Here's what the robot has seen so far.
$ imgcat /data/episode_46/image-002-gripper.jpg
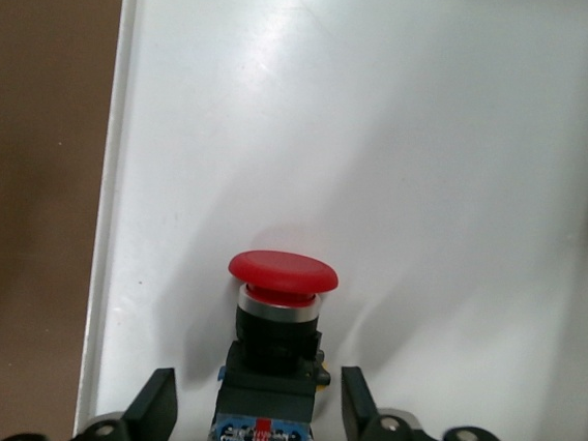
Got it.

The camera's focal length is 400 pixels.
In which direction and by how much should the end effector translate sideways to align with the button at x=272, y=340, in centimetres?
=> 0.7 to the right
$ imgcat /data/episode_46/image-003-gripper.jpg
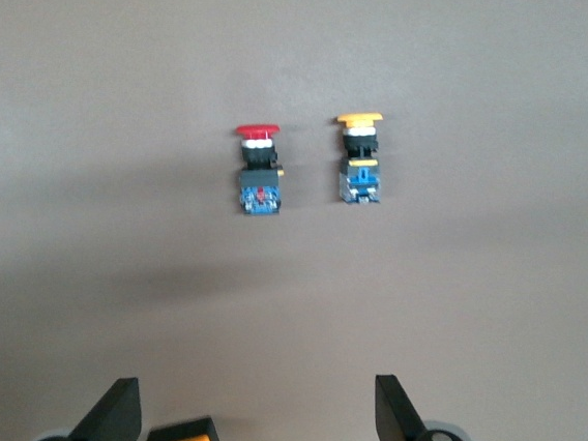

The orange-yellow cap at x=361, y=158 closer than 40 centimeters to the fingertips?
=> Yes
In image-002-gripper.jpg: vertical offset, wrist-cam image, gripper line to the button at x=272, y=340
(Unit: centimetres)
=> 2.9 up
